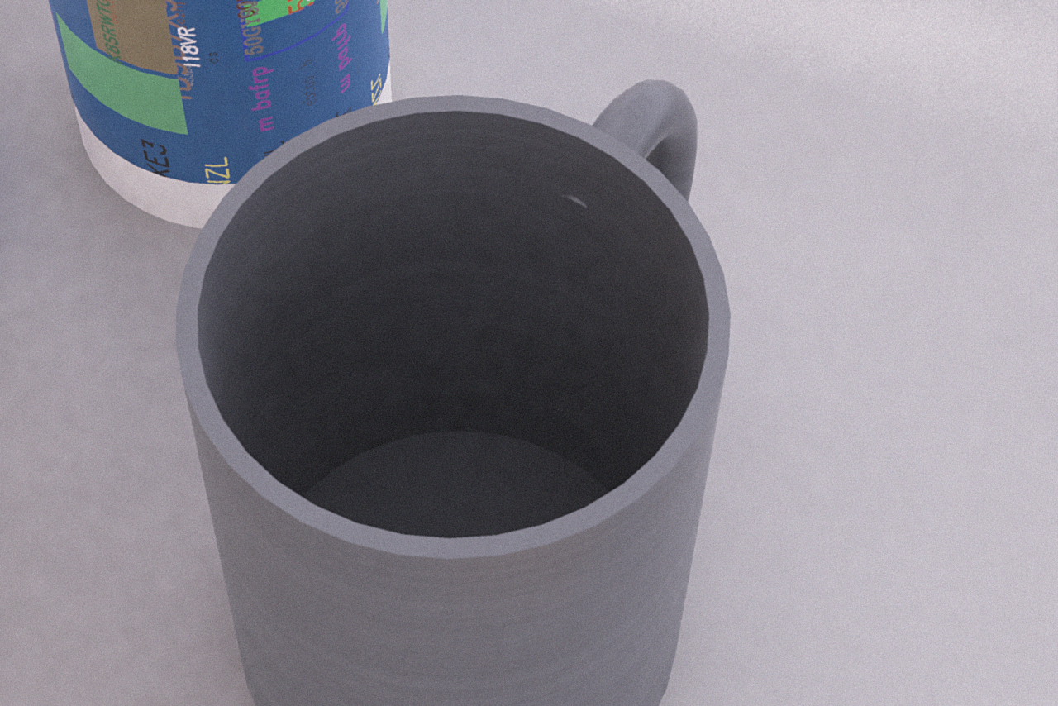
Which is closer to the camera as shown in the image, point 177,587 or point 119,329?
point 177,587

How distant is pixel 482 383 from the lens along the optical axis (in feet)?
1.299

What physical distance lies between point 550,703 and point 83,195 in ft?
0.533

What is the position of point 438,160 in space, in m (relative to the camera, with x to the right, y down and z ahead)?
(-0.014, -0.029, 0.342)

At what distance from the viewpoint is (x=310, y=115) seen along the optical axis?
418mm

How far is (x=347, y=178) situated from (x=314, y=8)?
0.067 metres

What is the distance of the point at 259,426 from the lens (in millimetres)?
367

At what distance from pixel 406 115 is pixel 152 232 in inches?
4.77

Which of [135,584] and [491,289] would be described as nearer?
[491,289]

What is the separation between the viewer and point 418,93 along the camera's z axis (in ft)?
1.503

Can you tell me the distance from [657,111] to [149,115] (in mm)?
109

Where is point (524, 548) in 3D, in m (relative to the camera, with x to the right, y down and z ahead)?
(-0.001, 0.026, 0.293)

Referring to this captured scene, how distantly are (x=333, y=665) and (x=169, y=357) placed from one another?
0.110m

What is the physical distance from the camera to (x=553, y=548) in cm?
29.5

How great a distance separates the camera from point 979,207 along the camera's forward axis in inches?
17.54

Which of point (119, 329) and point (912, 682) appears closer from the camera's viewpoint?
point (912, 682)

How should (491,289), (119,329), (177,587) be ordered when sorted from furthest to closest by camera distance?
1. (119,329)
2. (177,587)
3. (491,289)

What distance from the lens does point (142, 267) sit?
434 millimetres

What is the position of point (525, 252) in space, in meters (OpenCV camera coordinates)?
(-0.001, -0.016, 0.360)

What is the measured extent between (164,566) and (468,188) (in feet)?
0.325

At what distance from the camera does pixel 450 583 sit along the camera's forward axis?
0.298m

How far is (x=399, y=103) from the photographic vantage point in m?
0.332

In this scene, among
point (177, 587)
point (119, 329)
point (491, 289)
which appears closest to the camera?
point (491, 289)
